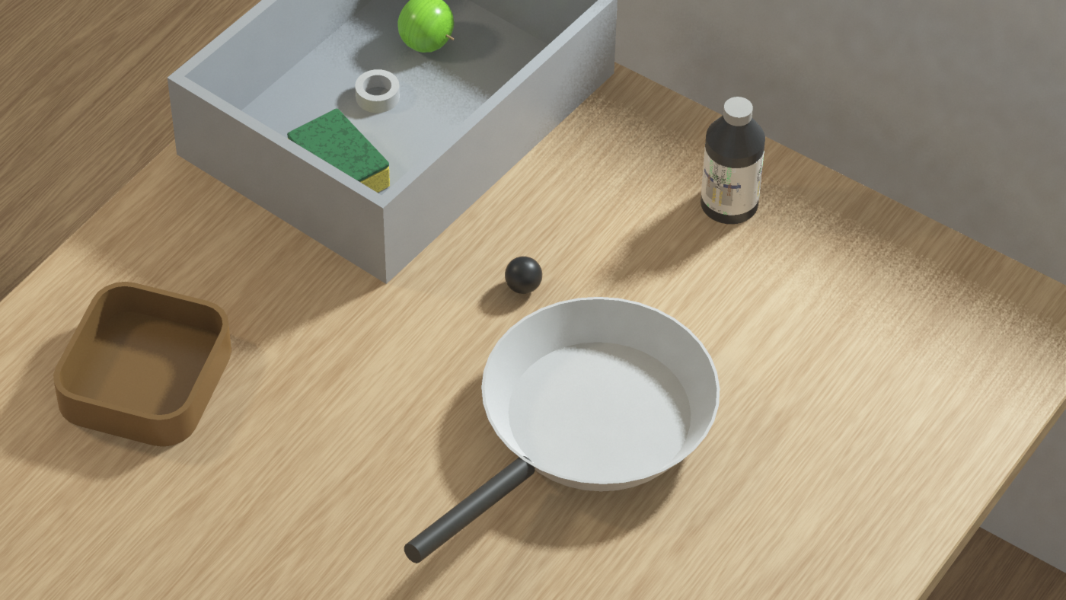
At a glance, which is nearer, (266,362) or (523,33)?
(266,362)

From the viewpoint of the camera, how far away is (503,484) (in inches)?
110.38

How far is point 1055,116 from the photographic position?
327.4 cm

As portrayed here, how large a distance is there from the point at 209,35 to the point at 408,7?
1299 millimetres

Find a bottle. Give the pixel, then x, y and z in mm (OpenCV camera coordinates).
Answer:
(732,164), at (210, -142, 3021)

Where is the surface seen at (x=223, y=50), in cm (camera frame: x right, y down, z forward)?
(-33.4, -26.9, 309.9)

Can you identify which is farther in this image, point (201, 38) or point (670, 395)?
point (201, 38)

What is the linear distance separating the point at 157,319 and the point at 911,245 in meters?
0.81

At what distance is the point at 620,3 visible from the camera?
360.5cm

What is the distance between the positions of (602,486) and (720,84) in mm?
901

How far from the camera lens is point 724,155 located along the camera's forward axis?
118.71 inches

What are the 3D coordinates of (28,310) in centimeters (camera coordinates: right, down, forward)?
(-52.8, 1.1, 300.5)

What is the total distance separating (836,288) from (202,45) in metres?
1.68

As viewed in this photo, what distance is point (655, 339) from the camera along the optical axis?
2962 millimetres

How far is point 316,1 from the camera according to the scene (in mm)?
3207

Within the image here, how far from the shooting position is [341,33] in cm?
327.1

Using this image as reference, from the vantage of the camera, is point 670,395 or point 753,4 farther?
point 753,4

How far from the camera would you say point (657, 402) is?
115.35 inches
